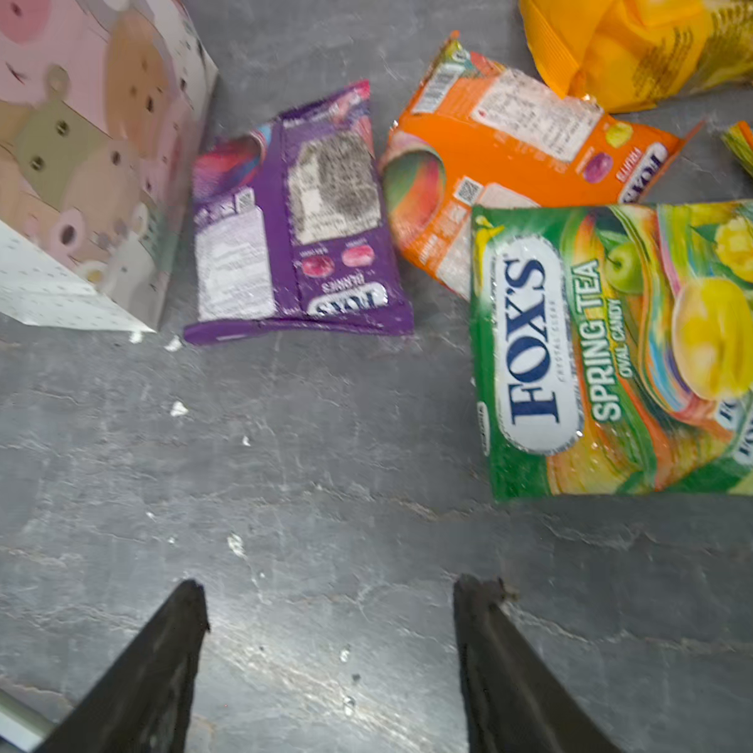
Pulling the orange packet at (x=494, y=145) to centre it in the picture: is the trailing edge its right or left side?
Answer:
right
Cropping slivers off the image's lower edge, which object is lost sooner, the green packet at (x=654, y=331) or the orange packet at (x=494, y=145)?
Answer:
the green packet
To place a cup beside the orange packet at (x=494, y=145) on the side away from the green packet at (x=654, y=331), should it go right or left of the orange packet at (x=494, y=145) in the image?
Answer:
left
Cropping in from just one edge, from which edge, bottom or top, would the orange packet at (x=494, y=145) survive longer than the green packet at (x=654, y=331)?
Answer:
bottom
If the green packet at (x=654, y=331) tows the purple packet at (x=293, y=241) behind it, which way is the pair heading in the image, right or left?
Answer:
right
